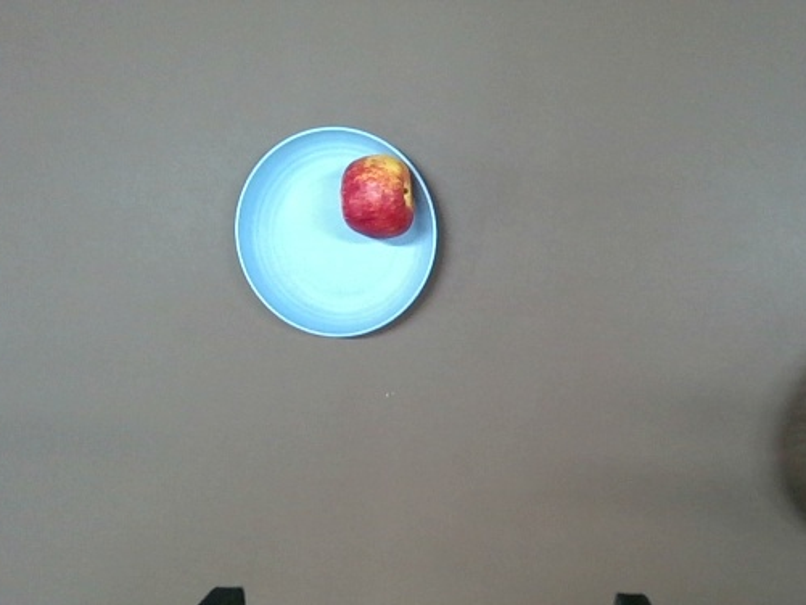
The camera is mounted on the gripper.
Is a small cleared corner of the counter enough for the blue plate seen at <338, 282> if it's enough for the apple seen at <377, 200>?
No.
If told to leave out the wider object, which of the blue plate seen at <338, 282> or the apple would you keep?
The apple.
